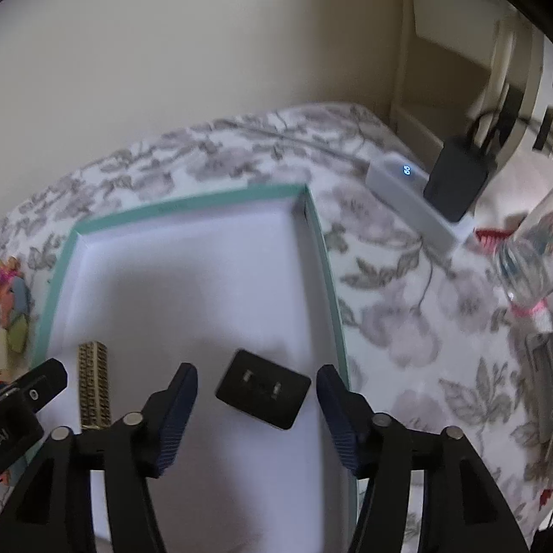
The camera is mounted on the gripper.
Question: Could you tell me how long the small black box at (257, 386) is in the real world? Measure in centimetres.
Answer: Around 3.7 cm long.

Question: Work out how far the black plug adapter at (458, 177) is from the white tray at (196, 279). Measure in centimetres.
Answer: About 22.3 cm, straight-line.

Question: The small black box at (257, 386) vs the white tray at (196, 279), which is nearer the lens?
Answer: I'd say the small black box.

